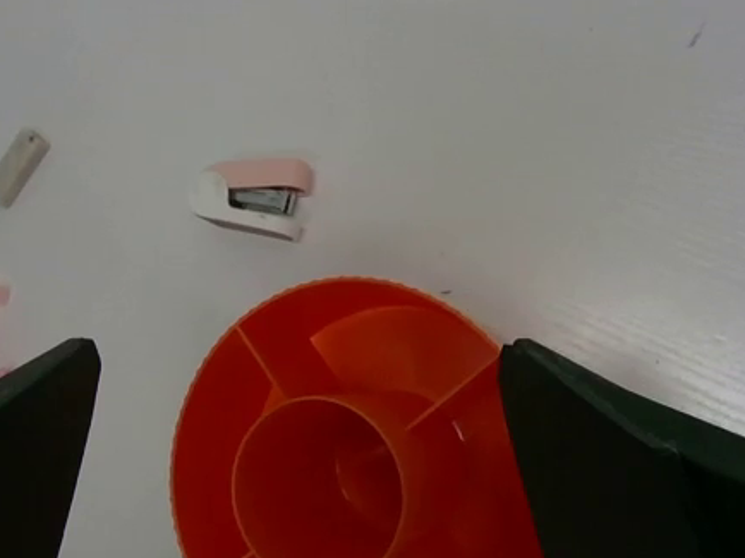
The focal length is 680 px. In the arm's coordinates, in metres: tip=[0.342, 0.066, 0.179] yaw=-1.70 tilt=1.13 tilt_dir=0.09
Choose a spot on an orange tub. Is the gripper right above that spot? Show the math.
Orange tub: at (349, 500)
Spot straight below the gripper: (446, 378)
Gap right in the picture: about -0.047 m
Gap up in the picture: about -0.050 m
Picture right, in the arm's axes = (cos(yaw), sin(yaw)) = (cos(-1.70), sin(-1.70)) = (-0.129, -0.992)
Picture up, in the arm's axes = (-sin(yaw), cos(yaw)) = (0.992, -0.129)
Move = gap right * picture right + gap up * picture up = -0.047 * (-0.129, -0.992) + (-0.050) * (0.992, -0.129) = (-0.044, 0.053) m
Goal = tip + move = (0.342, 0.066) + (-0.044, 0.053) = (0.298, 0.119) m
Distance to move = sqrt((-0.044)^2 + 0.053^2) = 0.069 m
Lined up (within 0.02 m)? 0.069 >= 0.02, so no
